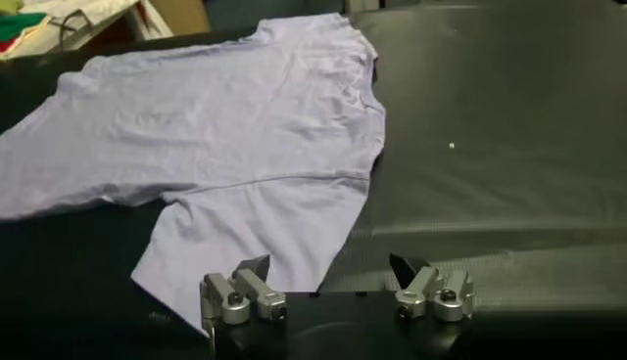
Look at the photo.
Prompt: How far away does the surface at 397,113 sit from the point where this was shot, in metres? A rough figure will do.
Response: 0.38 m or so.

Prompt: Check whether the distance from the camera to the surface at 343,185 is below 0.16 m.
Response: No.

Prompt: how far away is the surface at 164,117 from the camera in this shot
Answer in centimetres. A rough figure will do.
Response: About 42 cm from the camera.

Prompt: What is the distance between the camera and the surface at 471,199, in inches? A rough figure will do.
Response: The depth is 11 in.

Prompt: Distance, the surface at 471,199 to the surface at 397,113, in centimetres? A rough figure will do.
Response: I get 14 cm.

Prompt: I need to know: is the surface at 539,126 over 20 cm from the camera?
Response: Yes.

